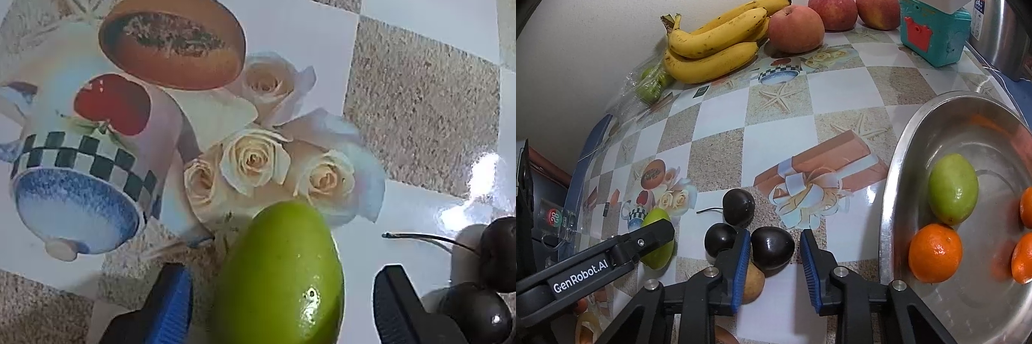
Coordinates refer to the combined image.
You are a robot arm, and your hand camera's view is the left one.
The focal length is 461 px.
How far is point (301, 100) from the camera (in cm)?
16.0
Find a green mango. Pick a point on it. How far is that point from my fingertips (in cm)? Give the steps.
Where the fingertips would meet: at (277, 273), depth ~ 13.1 cm
Green mango: at (277, 303), depth ~ 11.0 cm
Forward = object depth - fingertip depth = 11.0 - 13.1 = -2.1 cm
Right of the fingertips ~ 0.0 cm
Down from the fingertips ~ 0.2 cm
Total distance = sqrt(forward**2 + right**2 + down**2) = sqrt((-2.1)**2 + 0.0**2 + 0.2**2) = 2.1 cm
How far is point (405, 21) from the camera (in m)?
0.177
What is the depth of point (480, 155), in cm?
16.9
